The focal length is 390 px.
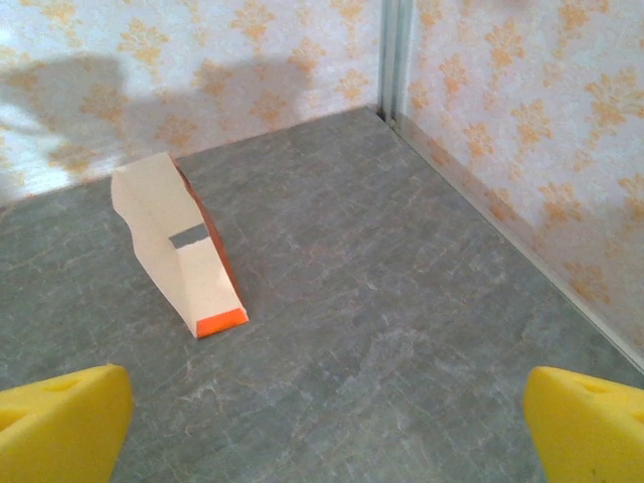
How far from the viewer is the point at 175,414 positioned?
334 mm

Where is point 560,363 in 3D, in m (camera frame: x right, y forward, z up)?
(0.210, 0.348, -0.112)

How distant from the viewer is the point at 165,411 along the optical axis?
336 millimetres

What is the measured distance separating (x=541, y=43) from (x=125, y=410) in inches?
18.33

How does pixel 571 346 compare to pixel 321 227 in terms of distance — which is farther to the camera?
pixel 321 227

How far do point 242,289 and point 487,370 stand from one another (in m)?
0.252

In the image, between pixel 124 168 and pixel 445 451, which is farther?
pixel 124 168

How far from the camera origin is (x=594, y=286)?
0.432 m

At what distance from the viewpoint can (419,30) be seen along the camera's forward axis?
567 millimetres

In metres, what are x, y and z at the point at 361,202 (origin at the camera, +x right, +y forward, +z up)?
(0.046, 0.504, 0.045)

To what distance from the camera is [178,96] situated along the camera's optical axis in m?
0.543

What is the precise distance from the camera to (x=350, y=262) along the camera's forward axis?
0.438 m

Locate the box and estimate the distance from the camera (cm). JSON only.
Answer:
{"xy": [181, 247], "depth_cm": 41.9}

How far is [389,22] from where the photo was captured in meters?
0.580

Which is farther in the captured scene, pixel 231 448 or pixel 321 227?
pixel 321 227

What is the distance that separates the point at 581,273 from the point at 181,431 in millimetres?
442

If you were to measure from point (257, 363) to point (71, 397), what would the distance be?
0.300 meters

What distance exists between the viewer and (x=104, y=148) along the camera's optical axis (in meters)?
0.547
